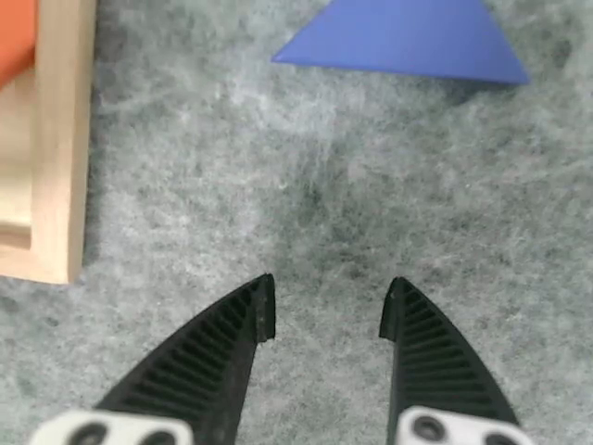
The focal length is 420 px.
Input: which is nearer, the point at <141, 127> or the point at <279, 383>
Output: point at <141, 127>
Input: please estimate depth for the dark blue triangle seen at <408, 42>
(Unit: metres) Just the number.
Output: 0.105
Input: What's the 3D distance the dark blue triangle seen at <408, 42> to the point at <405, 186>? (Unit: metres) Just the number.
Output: 0.039
